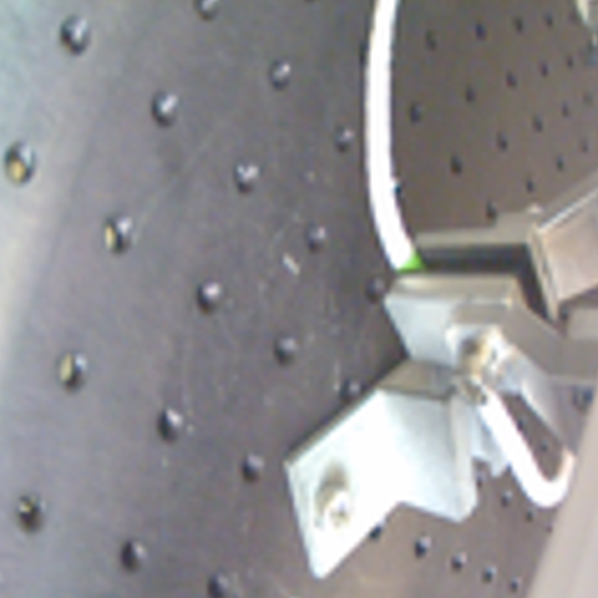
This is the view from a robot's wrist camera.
How far is point x=382, y=306 from where the picture was taken in mm? Leave out the unit.
162

Between point x=458, y=139 and point x=433, y=509, what's the distance in mm? Leave out the unit.
99

What's the distance to point x=433, y=509 from the camera position in mm? Leave out the unit.
150

